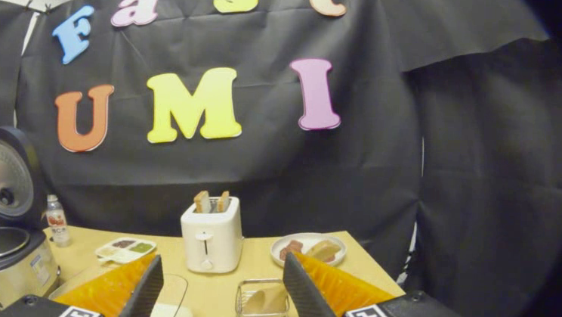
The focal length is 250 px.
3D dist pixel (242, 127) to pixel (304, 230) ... 0.52 meters
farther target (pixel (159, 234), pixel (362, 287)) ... pixel (159, 234)
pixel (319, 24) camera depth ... 0.92 meters
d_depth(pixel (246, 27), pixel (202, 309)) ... 0.52 meters
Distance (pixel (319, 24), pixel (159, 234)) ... 1.21 meters
